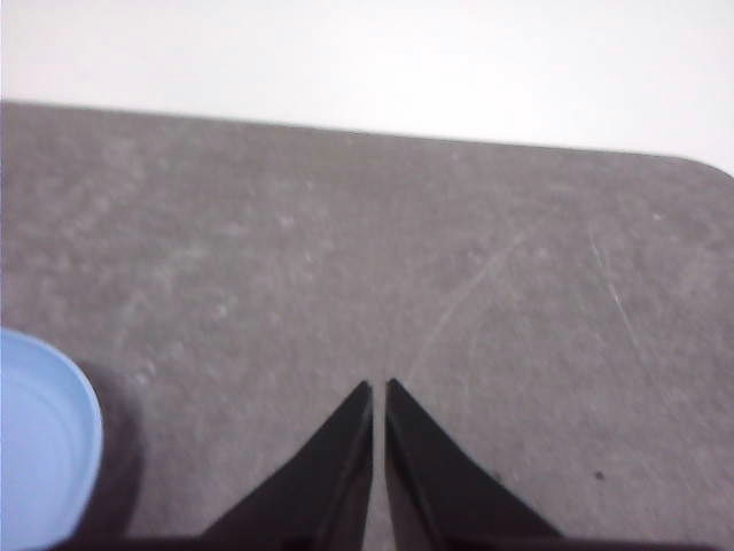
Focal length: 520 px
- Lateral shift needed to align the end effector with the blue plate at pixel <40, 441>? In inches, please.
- 6.3in to the left or so.
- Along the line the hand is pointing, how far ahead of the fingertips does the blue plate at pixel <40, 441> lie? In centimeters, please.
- Approximately 9.6cm.
